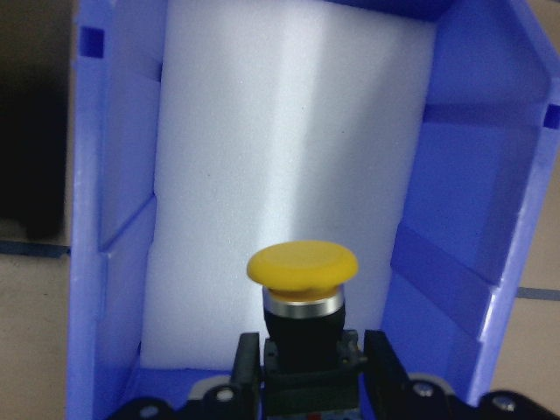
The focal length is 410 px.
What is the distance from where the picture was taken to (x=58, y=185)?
288mm

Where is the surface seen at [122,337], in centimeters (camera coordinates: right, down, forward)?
(-8.8, 7.0, 22.4)

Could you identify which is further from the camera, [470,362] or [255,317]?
[255,317]

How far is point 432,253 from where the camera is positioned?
25.1cm

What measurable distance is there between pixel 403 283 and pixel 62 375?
0.897 feet

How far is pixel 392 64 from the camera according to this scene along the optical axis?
0.885 feet

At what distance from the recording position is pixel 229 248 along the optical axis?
0.932 feet

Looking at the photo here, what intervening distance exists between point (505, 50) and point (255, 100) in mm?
143

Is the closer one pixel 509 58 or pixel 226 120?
pixel 509 58

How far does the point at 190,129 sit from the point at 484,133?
173mm

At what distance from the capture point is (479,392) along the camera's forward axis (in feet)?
0.683

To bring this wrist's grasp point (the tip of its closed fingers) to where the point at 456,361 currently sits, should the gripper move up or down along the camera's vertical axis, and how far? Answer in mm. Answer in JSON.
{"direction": "down", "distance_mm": 25}

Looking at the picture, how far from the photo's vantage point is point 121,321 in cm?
21.3

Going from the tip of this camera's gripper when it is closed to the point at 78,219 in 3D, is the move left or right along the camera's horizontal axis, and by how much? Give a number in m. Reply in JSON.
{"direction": "left", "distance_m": 0.091}

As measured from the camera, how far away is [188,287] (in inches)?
11.26

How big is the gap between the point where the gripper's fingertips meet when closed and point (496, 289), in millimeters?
100

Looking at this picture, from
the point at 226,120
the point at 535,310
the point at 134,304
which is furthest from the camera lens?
the point at 535,310

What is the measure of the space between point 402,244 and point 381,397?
172mm

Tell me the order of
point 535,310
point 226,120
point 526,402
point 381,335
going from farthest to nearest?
point 535,310 → point 226,120 → point 381,335 → point 526,402

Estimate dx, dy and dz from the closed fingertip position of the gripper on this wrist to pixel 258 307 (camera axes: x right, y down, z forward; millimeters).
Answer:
(-29, 14, 137)

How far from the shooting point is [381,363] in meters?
0.131

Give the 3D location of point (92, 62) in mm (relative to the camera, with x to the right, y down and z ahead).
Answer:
(-69, -54, 148)

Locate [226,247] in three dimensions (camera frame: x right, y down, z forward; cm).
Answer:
(-3.9, 2.6, 28.3)

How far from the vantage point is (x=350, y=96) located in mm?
271

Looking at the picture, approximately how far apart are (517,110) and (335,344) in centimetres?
14.3

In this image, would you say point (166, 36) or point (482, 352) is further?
point (166, 36)

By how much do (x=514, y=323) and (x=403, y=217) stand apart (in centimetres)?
16.7
